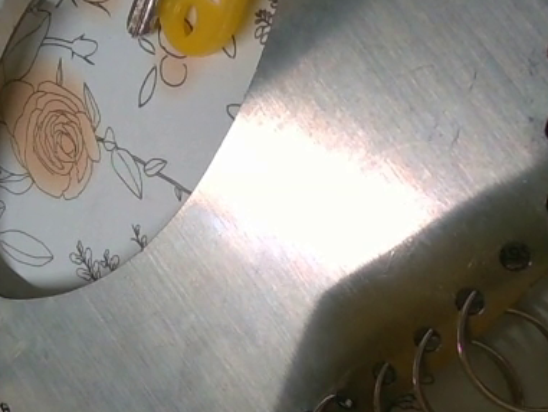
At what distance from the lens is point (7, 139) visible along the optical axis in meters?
0.141

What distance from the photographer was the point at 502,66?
0.080m

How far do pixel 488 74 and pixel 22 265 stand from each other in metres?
0.120

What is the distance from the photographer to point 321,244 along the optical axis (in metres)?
0.098

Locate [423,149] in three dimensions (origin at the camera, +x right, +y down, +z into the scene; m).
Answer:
(0.023, -0.009, 0.087)

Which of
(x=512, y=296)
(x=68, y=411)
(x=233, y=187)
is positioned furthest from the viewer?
(x=68, y=411)

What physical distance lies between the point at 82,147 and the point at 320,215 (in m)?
0.061

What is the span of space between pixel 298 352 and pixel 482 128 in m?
0.051

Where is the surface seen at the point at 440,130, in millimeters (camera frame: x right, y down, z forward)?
(25, -11, 85)

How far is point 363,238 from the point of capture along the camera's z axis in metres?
0.093

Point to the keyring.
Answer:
[463, 378]

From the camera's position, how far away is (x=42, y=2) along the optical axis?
0.129 metres

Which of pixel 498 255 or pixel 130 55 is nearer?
pixel 498 255

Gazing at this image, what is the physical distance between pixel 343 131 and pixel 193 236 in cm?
3.8

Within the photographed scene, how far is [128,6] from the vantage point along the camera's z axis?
0.382 ft

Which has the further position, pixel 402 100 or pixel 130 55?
pixel 130 55

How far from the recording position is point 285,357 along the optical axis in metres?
0.105

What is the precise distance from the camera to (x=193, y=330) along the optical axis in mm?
115
